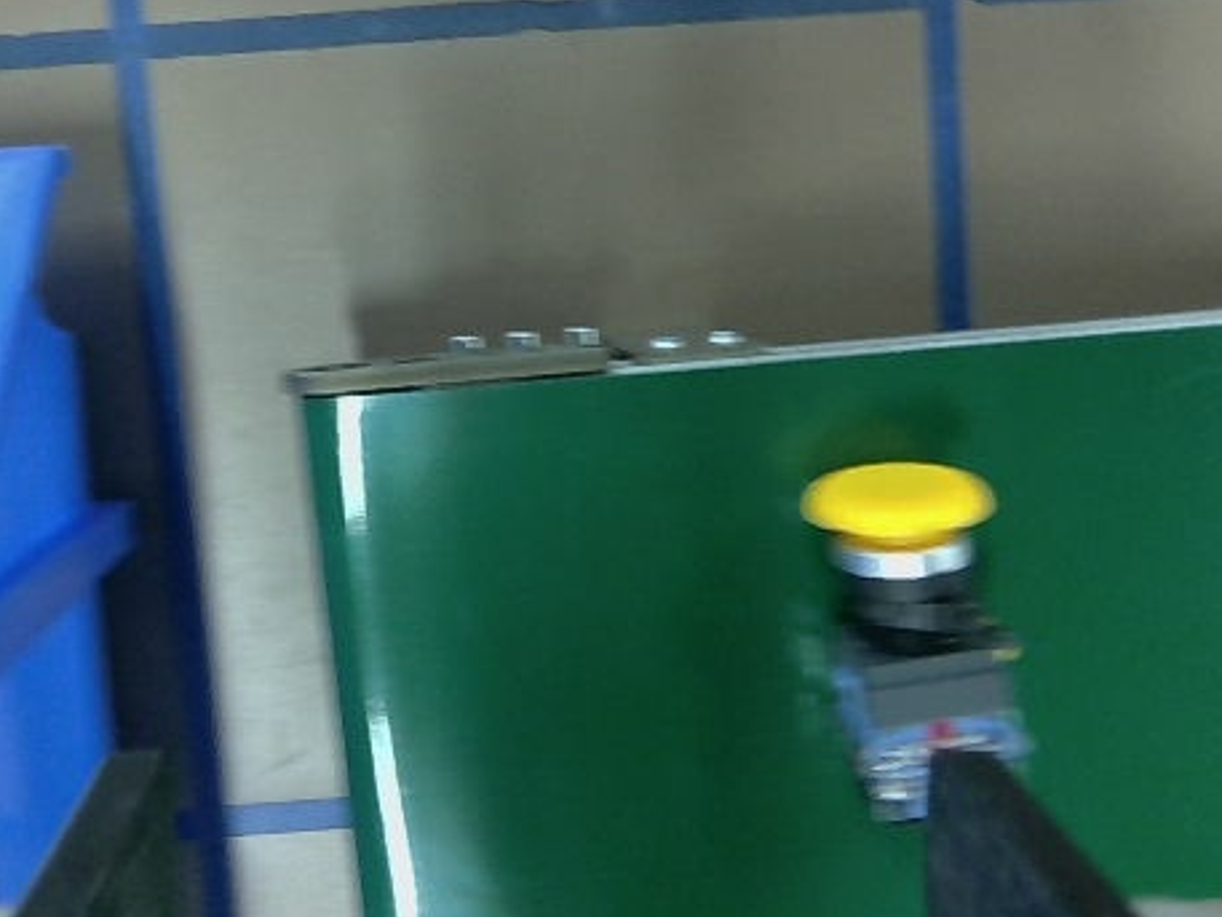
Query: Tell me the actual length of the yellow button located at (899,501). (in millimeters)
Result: 44
